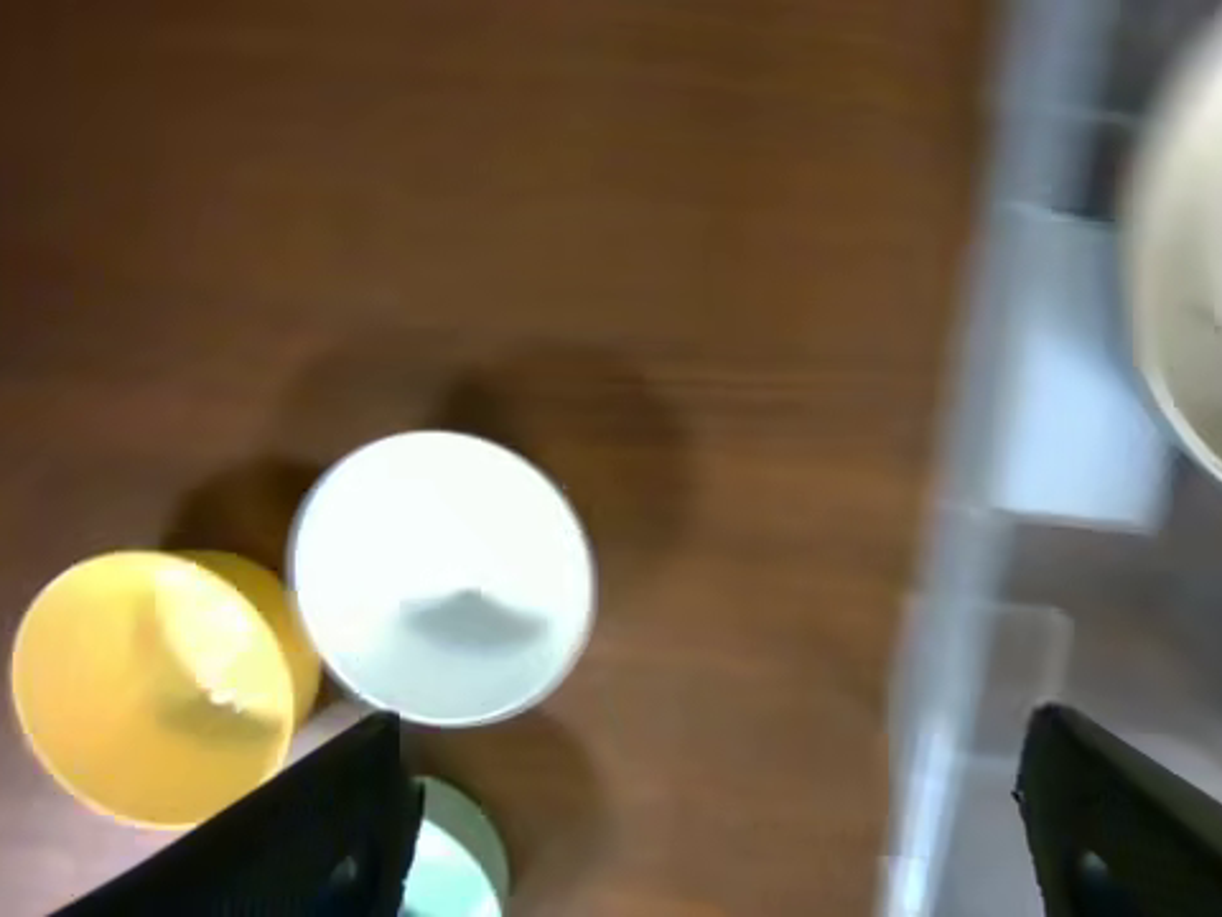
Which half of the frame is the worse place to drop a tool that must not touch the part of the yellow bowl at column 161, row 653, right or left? left
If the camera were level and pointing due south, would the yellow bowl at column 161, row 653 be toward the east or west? east
